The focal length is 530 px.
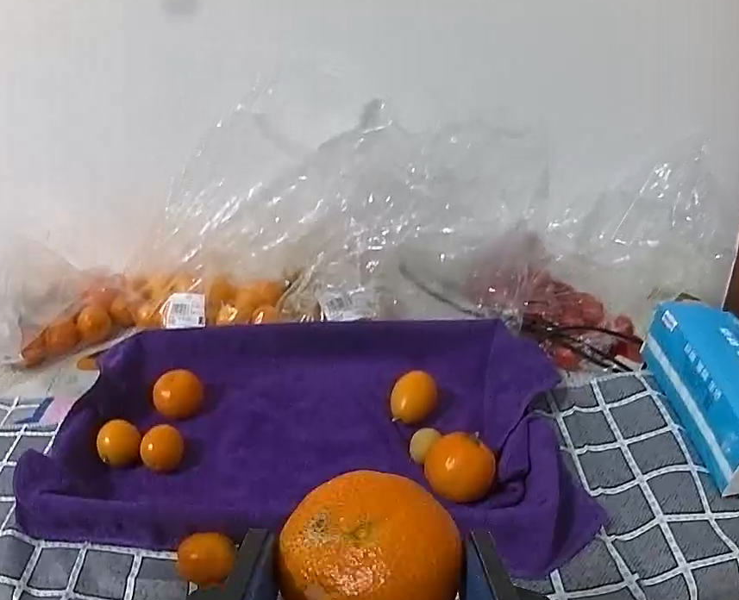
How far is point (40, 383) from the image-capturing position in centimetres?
46.0

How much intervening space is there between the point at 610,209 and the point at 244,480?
0.437 meters

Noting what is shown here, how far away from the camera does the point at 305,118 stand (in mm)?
526

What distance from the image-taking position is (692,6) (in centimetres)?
43.8

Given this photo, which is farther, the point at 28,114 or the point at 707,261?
the point at 28,114

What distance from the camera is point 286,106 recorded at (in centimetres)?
52.0

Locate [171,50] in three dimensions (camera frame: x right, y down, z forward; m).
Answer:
(-0.201, -0.271, 0.489)

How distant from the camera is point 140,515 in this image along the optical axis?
0.907ft

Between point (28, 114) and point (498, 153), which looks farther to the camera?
point (28, 114)

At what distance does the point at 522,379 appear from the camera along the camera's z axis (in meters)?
0.370

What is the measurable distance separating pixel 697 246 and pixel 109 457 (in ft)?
1.778

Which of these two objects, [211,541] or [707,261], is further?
[707,261]

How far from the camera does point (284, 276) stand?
0.526 meters

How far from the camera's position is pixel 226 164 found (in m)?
0.477

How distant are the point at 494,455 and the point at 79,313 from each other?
0.455 meters

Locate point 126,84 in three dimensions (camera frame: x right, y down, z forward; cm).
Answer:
(-25.6, -24.6, 50.3)

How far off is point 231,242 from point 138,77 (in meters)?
0.220

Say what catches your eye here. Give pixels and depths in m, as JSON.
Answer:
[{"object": "blue tissue pack", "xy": [733, 409], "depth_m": 0.288}, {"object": "large orange", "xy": [369, 560], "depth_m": 0.094}]
